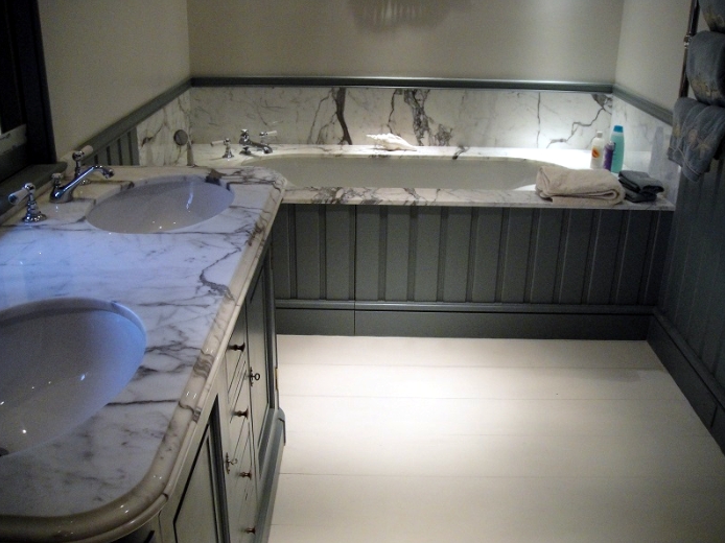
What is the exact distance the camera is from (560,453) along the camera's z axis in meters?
2.29

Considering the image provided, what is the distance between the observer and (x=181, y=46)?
3.35m

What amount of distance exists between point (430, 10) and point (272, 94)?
2.65ft

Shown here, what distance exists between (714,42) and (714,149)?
32 cm

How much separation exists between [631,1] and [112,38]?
7.18 ft

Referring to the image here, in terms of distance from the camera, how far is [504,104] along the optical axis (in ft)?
11.6

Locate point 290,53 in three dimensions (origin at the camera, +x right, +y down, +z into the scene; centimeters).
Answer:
(-33, -99, 349)

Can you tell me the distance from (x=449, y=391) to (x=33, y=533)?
195 centimetres

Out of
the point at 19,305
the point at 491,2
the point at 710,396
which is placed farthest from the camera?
the point at 491,2

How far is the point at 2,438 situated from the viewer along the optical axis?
110cm

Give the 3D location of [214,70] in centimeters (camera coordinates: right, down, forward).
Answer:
(-68, -92, 352)

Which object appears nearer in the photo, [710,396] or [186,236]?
[186,236]

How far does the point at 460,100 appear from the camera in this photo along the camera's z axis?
3538mm

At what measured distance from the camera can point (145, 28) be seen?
284 cm

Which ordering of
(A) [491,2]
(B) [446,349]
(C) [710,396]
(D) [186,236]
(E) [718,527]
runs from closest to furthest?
(D) [186,236]
(E) [718,527]
(C) [710,396]
(B) [446,349]
(A) [491,2]

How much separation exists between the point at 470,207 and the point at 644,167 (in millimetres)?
834

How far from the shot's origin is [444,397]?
8.41 feet

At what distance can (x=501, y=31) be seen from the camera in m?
3.45

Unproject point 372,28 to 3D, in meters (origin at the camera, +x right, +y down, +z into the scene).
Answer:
(0.04, -1.09, 3.44)

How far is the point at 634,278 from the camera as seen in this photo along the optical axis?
2.88 meters

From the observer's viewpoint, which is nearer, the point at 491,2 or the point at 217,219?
the point at 217,219

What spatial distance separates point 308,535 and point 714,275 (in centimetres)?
149

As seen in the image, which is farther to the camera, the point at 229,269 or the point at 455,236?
the point at 455,236
